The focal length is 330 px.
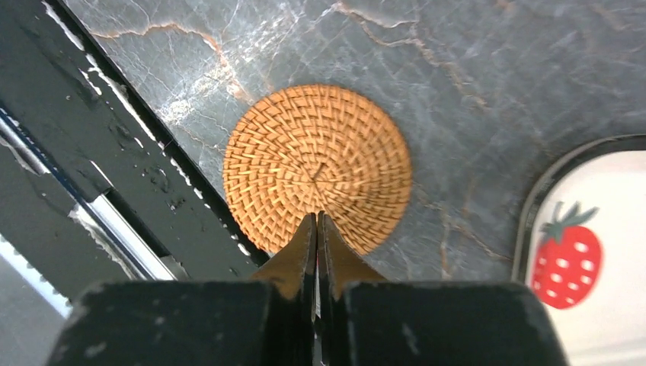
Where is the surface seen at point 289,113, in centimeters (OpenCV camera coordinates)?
(-1.6, -3.6, 16.6)

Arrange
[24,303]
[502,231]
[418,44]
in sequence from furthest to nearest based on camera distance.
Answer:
[24,303], [502,231], [418,44]

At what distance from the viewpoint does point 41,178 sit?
184mm

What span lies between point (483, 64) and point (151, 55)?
167 millimetres

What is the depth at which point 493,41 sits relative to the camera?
15.8cm

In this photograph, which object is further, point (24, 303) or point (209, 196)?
point (24, 303)

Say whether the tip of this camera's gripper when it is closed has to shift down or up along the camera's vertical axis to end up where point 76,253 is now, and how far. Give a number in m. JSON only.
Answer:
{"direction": "down", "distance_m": 0.025}

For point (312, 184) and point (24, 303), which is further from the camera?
point (24, 303)

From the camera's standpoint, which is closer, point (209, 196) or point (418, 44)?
point (418, 44)

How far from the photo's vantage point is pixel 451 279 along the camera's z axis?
0.626 ft

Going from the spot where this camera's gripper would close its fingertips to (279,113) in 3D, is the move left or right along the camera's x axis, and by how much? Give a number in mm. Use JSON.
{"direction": "left", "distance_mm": 20}

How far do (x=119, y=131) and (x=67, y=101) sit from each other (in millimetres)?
31

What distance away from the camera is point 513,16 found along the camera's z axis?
155 mm

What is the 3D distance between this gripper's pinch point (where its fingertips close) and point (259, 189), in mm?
44

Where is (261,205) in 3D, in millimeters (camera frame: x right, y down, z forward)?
(-32, 12, 180)

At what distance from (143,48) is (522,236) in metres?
0.22

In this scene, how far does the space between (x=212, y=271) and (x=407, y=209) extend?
12.0 cm

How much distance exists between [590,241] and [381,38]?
15.6 cm

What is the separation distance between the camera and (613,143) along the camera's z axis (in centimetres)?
15.2

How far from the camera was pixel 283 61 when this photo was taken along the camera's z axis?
165 mm

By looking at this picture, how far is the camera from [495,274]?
18.9cm

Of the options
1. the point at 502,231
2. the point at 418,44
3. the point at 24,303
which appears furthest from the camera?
the point at 24,303

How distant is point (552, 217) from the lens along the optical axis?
17.5cm

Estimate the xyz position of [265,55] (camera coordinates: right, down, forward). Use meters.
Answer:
(-0.028, -0.065, 0.165)

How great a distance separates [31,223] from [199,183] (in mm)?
104

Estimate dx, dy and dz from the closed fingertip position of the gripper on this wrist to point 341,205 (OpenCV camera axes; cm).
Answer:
(1.2, -0.5, 2.6)

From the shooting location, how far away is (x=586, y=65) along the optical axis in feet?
0.52
